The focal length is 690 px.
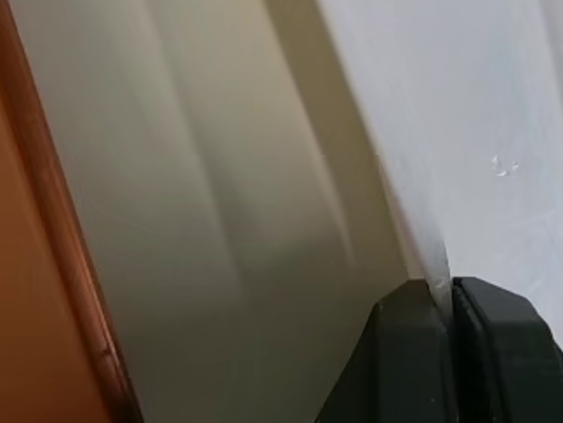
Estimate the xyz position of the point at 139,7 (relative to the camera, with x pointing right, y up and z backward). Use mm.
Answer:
(-17, 25, -90)

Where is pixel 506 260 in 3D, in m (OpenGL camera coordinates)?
(0.042, -0.009, -0.125)

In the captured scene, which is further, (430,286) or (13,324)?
(430,286)

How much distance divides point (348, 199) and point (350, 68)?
0.066 ft

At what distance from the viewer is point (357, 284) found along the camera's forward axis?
0.330 ft

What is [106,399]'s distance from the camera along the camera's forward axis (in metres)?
0.07

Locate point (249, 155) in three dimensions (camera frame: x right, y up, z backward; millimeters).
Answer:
(-4, 8, -97)

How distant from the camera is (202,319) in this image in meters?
0.09

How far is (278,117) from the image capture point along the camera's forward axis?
10.0 centimetres

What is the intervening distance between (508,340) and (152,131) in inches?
1.93

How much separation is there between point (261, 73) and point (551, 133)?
0.07m

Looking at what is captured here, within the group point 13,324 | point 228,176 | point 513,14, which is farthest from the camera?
point 513,14

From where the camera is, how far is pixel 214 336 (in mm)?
87

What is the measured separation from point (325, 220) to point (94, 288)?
0.122 feet

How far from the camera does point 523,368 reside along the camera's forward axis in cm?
6.8

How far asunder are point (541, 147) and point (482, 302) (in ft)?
0.23

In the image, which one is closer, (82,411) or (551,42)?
(82,411)

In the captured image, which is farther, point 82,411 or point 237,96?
point 237,96

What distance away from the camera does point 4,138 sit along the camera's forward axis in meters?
0.07

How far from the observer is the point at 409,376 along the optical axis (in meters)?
0.07

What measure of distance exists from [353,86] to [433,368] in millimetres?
50

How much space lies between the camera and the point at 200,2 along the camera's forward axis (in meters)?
0.10

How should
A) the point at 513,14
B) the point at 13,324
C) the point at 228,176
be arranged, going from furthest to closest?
1. the point at 513,14
2. the point at 228,176
3. the point at 13,324
